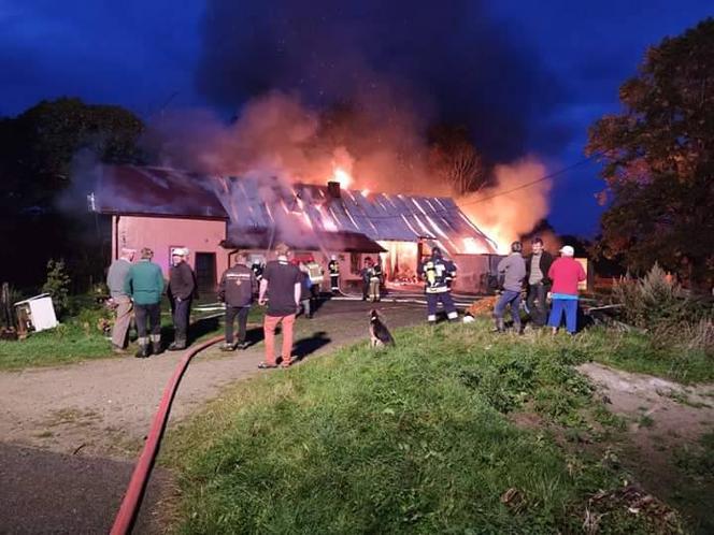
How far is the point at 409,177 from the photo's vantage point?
1881 inches

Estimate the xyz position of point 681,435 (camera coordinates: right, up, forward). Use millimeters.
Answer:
(3131, -1625, 5695)

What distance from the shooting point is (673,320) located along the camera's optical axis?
10.3m

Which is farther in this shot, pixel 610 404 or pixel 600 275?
pixel 600 275

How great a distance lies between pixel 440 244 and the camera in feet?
109

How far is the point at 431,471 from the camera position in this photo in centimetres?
407

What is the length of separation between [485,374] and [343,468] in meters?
2.69

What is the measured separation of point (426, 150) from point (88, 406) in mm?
46411

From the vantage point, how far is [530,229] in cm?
4225

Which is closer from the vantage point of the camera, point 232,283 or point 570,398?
point 570,398

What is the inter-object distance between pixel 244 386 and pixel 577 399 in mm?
3844

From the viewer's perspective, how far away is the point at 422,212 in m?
36.3

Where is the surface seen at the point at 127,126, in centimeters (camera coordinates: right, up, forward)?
(-1505, 927, 3866)

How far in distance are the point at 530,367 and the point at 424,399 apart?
1874 mm

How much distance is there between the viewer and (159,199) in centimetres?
2588

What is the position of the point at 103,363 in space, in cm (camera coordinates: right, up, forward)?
(-393, -149, 914)

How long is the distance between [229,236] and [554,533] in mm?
24407

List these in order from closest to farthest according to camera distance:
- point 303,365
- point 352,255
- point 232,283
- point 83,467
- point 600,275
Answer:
point 83,467 < point 303,365 < point 232,283 < point 352,255 < point 600,275

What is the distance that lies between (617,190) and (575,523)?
24238 mm

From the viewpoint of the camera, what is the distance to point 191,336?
38.7 ft

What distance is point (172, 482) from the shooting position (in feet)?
14.3

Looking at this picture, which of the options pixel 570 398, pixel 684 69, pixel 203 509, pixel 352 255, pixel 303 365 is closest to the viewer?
pixel 203 509
